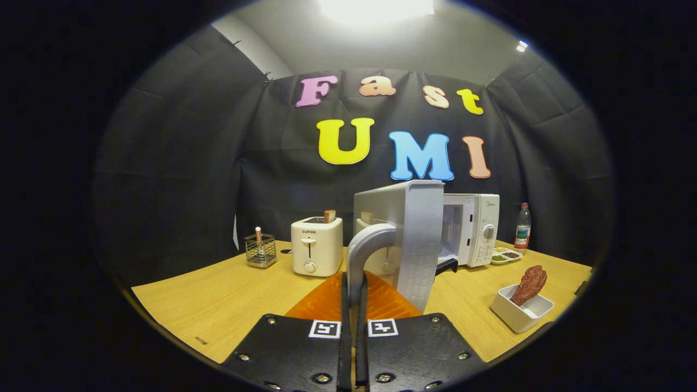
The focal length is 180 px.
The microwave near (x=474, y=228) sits 397 millimeters from the camera.
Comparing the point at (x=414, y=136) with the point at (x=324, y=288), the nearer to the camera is the point at (x=324, y=288).
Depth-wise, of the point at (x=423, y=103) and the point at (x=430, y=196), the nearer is the point at (x=430, y=196).
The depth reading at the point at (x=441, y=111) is 866 millimeters.
